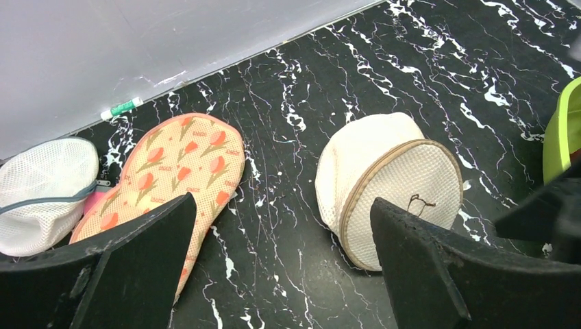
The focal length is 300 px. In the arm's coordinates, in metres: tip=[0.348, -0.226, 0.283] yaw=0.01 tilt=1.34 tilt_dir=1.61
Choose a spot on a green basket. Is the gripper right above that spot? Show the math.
Green basket: at (563, 128)
Going straight down, the gripper lands at: (310, 272)
Gap right in the picture ≈ 0.305 m
Gap up in the picture ≈ 0.148 m
Picture right, in the arm's axes = (cos(yaw), sin(yaw)) = (cos(0.01), sin(0.01)) = (1.000, 0.010)
Picture up, in the arm's axes = (-sin(yaw), cos(yaw)) = (-0.010, 1.000)
Move = gap right × picture right + gap up × picture up = 0.305 × (1.000, 0.010) + 0.148 × (-0.010, 1.000) = (0.304, 0.151) m
Target = tip + move = (0.348, -0.226) + (0.304, 0.151) = (0.652, -0.075) m
Distance to move = √(0.304² + 0.151²) = 0.339 m
Lined up (within 0.02 m)? 0.339 ≥ 0.02, so no
